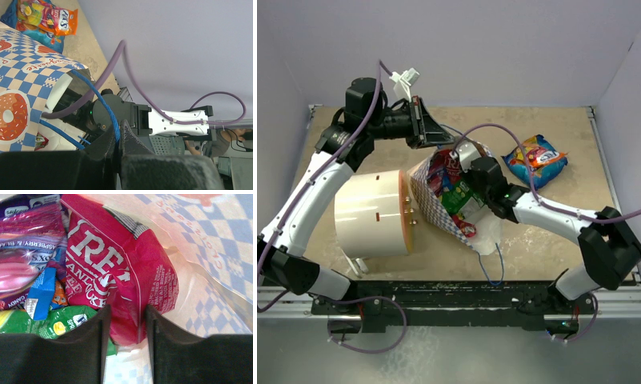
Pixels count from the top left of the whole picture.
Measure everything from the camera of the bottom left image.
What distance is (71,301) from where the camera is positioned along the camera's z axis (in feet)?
0.550

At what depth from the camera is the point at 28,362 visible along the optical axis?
1.30 inches

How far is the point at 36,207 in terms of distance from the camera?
0.136 meters

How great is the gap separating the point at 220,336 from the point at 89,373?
0.203ft

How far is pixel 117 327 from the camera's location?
0.144 m

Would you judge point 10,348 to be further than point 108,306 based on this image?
No

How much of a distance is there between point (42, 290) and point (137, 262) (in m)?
0.105

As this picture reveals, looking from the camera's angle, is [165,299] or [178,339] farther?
[165,299]

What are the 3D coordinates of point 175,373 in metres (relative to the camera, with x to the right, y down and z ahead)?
(0.018, 0.033, 0.061)

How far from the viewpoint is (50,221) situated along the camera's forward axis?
14.3 cm

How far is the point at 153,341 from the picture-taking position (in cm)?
9.4

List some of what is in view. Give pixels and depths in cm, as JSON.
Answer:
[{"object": "pink-and-purple foil packet", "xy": [27, 246], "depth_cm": 14.4}, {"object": "green foil packet", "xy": [67, 322], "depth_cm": 16.3}, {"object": "glossy red plastic packet", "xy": [119, 269], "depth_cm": 13.7}]

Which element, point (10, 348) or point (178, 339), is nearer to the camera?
point (10, 348)

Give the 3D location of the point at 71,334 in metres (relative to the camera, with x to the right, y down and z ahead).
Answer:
(-0.029, 0.022, 0.078)

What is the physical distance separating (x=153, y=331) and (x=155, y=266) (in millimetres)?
55

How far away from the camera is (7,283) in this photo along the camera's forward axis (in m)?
0.152

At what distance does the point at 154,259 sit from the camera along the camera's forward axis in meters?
0.128

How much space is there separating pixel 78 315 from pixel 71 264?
53 millimetres
